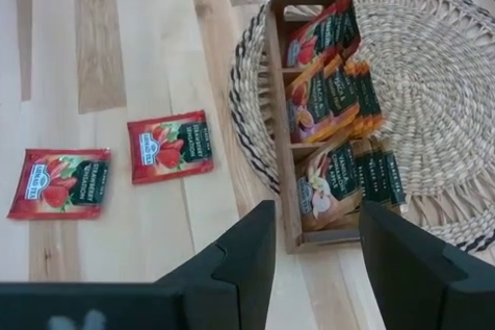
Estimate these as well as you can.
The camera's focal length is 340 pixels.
**How distant is the red tea sachet at [59, 194] from the gripper fingertips?**
285mm

